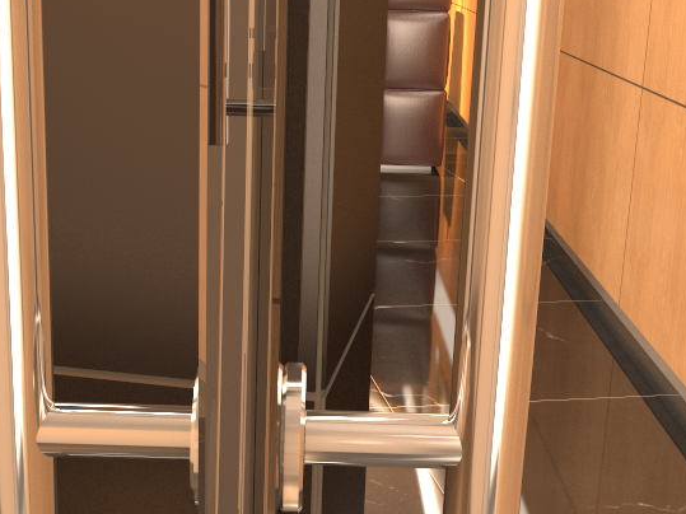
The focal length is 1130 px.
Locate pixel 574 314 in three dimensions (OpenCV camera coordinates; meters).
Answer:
(0.92, 0.23, 4.54)

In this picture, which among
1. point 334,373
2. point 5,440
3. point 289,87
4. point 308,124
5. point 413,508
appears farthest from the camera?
point 413,508

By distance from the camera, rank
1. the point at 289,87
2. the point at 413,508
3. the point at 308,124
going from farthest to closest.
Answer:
the point at 413,508 > the point at 308,124 > the point at 289,87

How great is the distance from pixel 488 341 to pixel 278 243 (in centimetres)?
10

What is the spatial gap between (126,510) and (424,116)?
6057 millimetres

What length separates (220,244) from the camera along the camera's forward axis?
0.27 m

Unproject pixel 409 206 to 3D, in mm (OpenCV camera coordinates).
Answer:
(367, -280, 6295)

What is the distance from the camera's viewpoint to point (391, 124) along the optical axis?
23.6 ft

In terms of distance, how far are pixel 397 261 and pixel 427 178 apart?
1955mm

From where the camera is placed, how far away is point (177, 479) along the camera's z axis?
4.16ft

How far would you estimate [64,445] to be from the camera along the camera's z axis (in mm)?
351

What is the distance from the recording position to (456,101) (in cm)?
937

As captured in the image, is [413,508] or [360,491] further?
[413,508]

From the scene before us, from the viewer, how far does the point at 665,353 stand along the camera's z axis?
12.3ft

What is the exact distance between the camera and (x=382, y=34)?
4.77ft

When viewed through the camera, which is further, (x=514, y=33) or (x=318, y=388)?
(x=318, y=388)

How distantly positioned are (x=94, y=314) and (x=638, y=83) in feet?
10.8

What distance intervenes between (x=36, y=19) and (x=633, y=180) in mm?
4039

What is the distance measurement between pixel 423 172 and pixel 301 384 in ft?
22.8

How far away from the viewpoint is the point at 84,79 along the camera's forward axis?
45.8 inches

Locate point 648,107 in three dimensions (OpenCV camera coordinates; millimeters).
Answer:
(1079, -529, 4023)

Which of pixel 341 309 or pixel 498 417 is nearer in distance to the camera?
pixel 498 417

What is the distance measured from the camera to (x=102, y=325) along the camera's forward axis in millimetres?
1233
